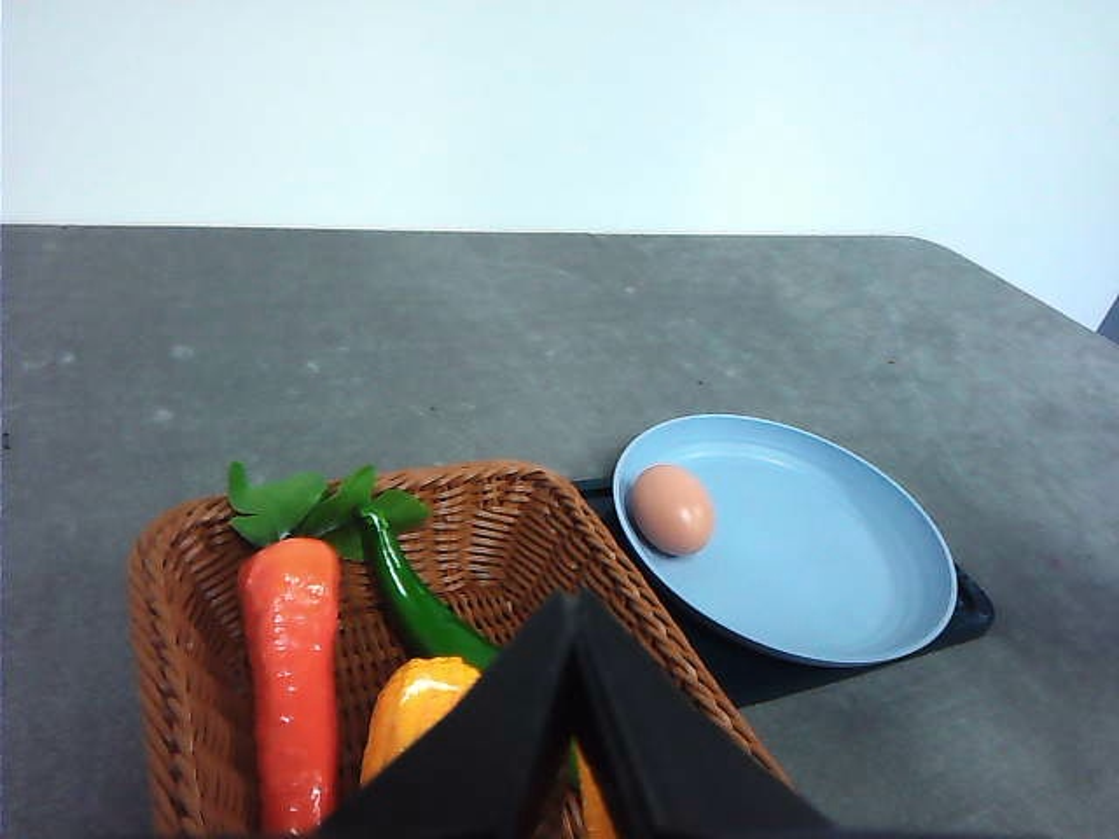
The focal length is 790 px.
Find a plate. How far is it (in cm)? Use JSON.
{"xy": [826, 568], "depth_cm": 48.2}
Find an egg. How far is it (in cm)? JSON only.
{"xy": [670, 506], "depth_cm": 44.2}
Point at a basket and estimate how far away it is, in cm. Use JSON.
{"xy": [511, 537], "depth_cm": 40.3}
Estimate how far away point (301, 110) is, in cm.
66.6
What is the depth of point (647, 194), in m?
0.876
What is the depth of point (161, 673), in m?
0.267
